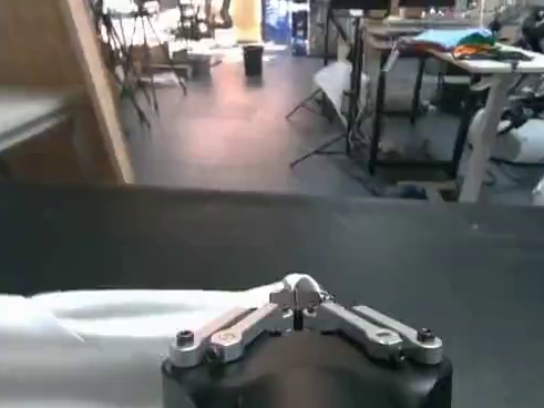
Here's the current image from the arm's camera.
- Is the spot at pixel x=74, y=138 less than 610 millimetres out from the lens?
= no
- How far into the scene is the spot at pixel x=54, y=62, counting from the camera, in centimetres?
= 116.8
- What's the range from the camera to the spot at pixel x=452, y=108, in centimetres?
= 371.3
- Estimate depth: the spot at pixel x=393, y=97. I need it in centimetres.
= 374.9
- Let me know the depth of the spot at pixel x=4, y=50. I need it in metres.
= 1.198
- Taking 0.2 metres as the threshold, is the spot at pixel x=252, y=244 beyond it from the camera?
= yes
